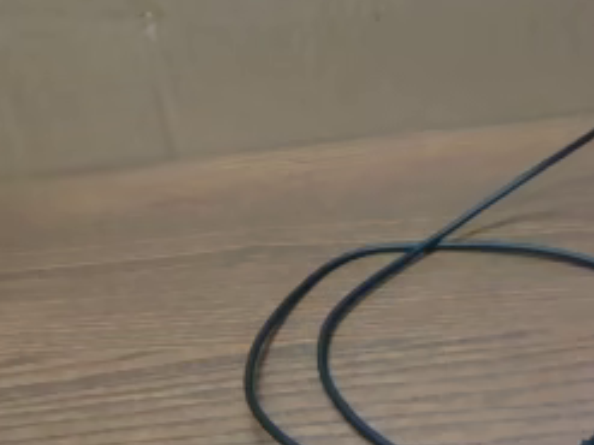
The range from the camera to the spot at (68,443) is 37.4 centimeters.
The spot at (123,323) lies at roughly 45.6 centimeters from the camera.
The estimated depth of the spot at (123,157) from the camera is 66.2 centimeters.
The range from the camera to the spot at (167,147) is 65.5 centimeters.
Seen from the camera, the spot at (316,434) lies at a depth of 36.1 centimeters.
As the crow flies, the spot at (167,147) to the spot at (66,20) is 13.4 centimeters.
